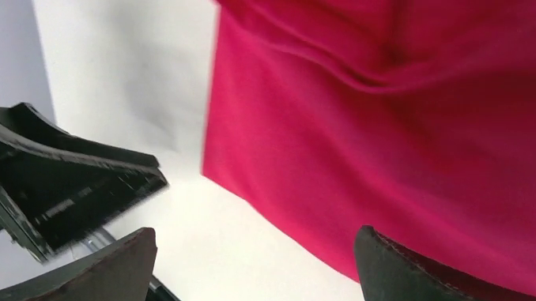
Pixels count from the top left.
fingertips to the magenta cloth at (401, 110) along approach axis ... 5.2 centimetres.
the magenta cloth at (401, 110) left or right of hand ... Right.
